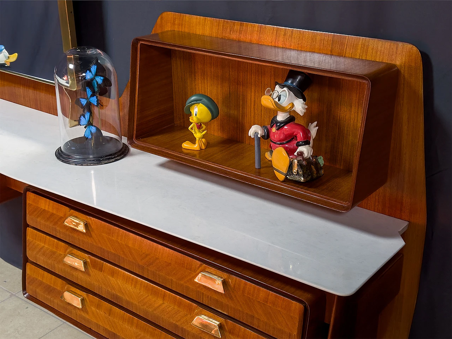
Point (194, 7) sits 7.2 feet from the camera.
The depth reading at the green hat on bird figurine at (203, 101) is 7.0 feet.
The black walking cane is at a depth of 6.7 feet.
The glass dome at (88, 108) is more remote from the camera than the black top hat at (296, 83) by 1.3 feet.
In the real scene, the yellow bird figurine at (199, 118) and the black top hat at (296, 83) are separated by 1.1 feet, point to point.
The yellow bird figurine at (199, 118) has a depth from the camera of 7.1 feet.
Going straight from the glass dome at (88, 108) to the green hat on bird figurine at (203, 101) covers 1.4 feet.
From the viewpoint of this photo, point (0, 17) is 8.7 feet away.
